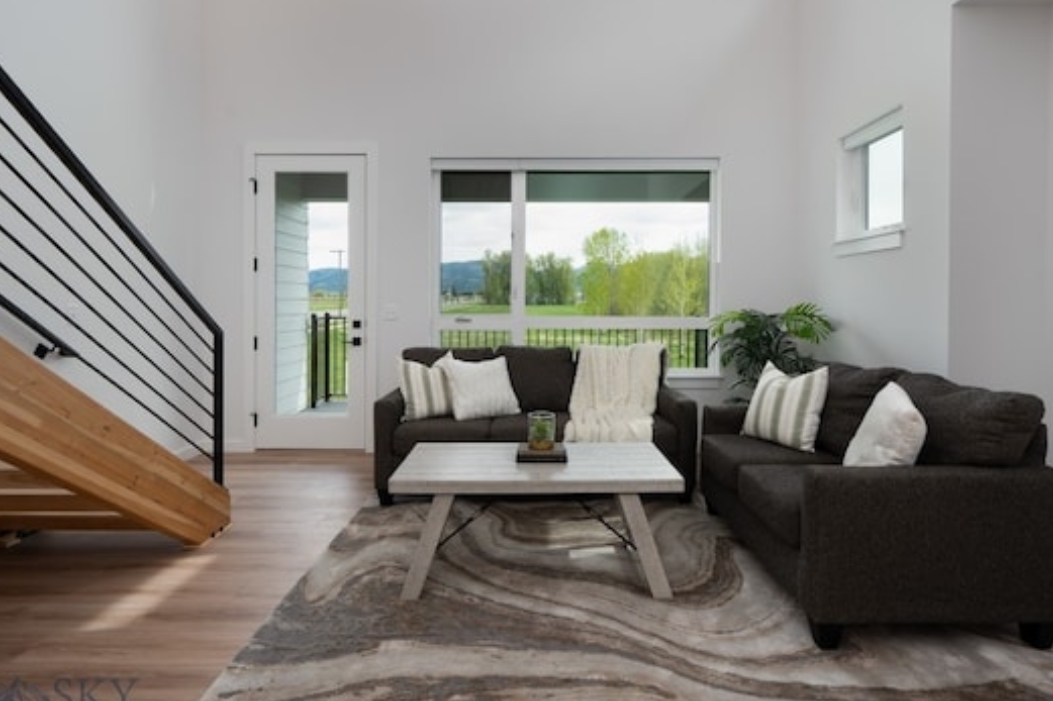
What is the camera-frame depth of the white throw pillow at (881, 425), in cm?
240.4
